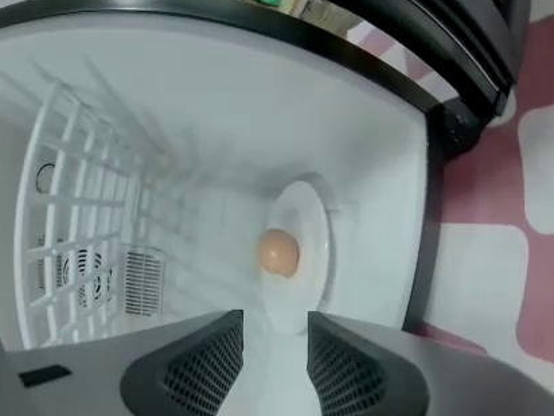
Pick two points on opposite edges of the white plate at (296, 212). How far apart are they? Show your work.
True size ≈ 14.6 cm
Edge pixels: (286, 333), (306, 183)
Size in the image = √((306 - 286)² + (333 - 183)²) = 151 px
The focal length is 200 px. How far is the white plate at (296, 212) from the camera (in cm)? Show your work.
Depth = focal length · true size / size in the image = 200 · 14.6 / 151 = 19.3 cm
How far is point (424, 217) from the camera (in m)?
0.096
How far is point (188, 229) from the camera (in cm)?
26.5
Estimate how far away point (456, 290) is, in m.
0.104
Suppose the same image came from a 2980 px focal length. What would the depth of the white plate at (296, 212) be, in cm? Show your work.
Depth = focal length · true size / size in the image = 2980 · 14.6 / 151 = 288.1 cm
